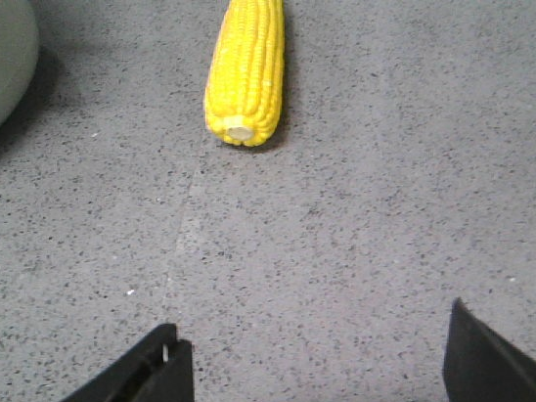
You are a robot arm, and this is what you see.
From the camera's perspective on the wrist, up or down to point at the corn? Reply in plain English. For pointing at the corn, the required shift in the wrist image is up.
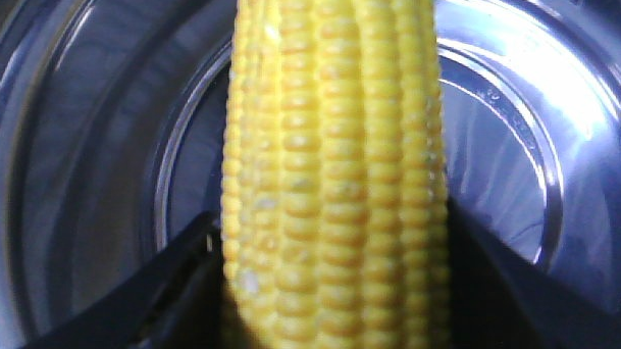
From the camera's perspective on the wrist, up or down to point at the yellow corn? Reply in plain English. For pointing at the yellow corn, the required shift in the wrist image is up.
